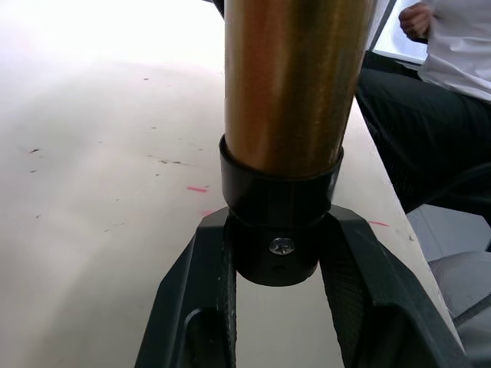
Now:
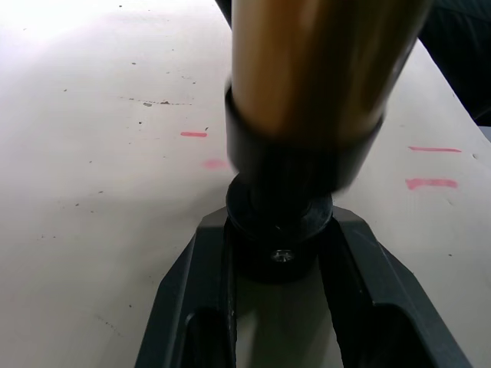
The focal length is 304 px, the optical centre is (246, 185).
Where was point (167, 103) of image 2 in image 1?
[176, 162]
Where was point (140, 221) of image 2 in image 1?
[152, 248]
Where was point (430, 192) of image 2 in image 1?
hidden
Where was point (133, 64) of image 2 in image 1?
[152, 128]
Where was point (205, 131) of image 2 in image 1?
[206, 188]
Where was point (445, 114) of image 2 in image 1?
[381, 197]
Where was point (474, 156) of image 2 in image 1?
[397, 230]
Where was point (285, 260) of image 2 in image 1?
on the gripper
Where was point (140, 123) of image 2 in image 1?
[155, 175]
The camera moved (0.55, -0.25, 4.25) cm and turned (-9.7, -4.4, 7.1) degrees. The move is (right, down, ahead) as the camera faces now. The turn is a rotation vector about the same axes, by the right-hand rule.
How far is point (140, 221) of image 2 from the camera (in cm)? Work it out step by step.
Match in image 1: (152, 248)
Lens distortion: small
With the camera's turn undone = (152, 248) rotated by (9.7, 4.4, -7.1) degrees = (184, 204)
Disparity in x = 184 - 140 = 44 px
Pixels from centre = 184 - 246 = -62 px
Depth = (focal length × move right - pixels from centre × move ahead) / disparity = (304 × 0.55 - (-62) × 4.25) / 44 = (167.2 - (-263.5)) / 44 = 430.7 / 44 = 9.8 cm
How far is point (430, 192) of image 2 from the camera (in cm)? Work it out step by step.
Match in image 1: hidden, so can't triangulate
Depth by eye ≈ 11.3 cm
